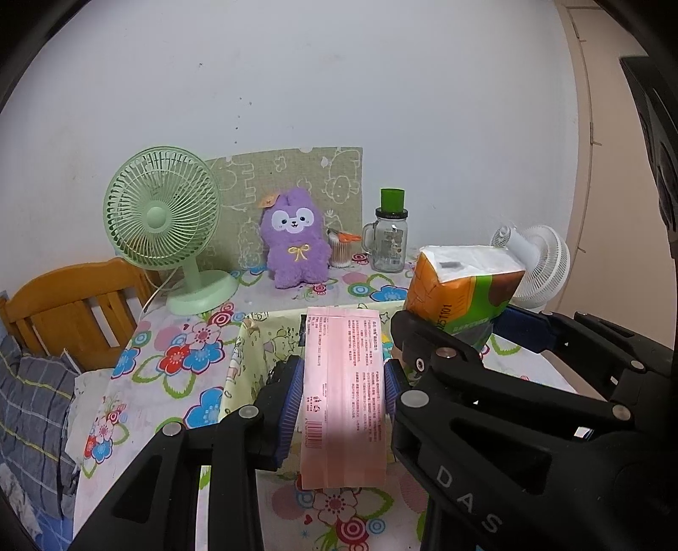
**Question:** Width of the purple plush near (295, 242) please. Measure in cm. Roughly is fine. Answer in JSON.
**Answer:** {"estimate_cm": 13}

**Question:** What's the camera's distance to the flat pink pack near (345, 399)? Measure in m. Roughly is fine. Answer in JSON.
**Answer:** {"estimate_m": 0.11}

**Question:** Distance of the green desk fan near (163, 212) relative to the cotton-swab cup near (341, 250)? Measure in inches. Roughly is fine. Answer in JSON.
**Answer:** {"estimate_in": 15}

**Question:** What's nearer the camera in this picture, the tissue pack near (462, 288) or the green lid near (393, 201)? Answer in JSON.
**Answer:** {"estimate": "tissue pack"}

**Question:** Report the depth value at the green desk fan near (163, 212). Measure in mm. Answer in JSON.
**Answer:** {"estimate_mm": 316}

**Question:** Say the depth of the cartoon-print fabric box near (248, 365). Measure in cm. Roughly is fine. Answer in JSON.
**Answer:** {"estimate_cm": 25}

